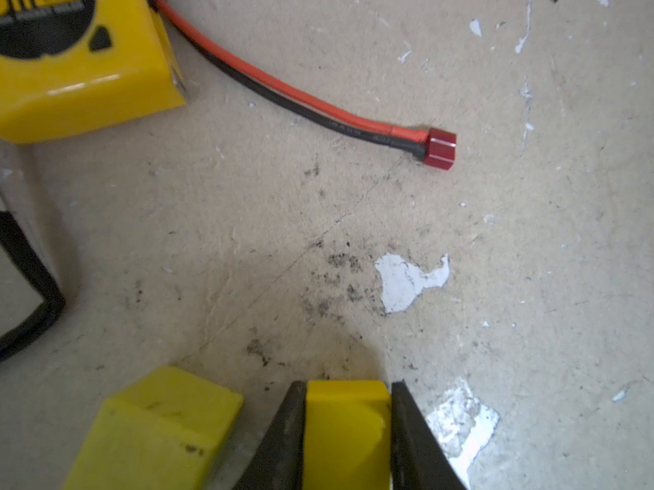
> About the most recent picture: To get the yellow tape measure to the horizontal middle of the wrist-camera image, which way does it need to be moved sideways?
right
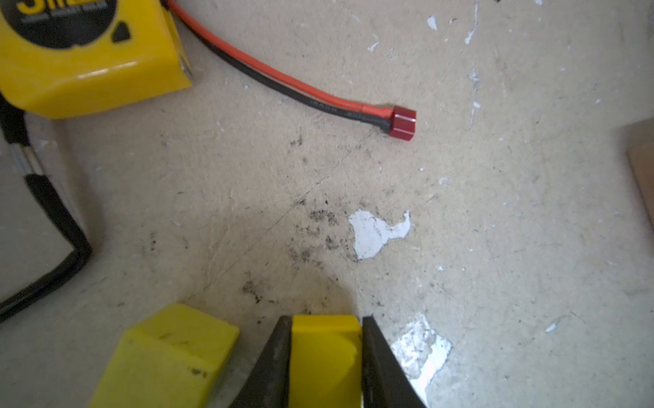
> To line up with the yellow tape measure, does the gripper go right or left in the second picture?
left
